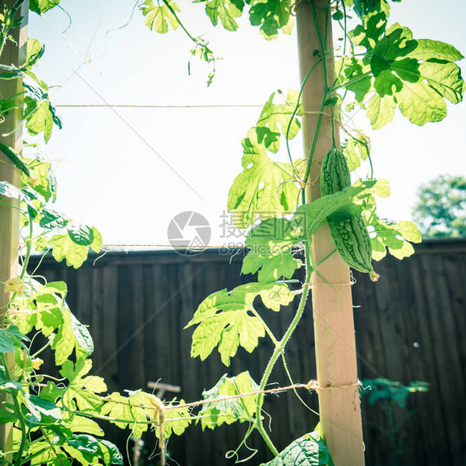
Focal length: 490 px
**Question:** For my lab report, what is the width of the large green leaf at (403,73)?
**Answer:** 12.4 cm

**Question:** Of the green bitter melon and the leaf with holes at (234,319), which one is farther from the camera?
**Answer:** the leaf with holes

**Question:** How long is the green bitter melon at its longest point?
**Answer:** 15.5 cm

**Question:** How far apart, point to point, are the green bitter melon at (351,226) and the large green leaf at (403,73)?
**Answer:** 19.8 cm

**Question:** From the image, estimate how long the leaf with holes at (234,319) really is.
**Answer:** 15.8 cm

